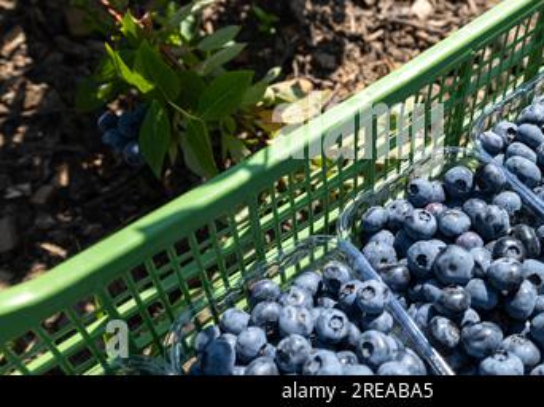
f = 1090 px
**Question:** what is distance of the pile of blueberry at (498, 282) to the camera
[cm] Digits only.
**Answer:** 48.1

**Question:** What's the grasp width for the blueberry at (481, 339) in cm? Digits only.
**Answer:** 1.7

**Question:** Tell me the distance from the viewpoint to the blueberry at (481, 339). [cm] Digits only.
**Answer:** 47.1

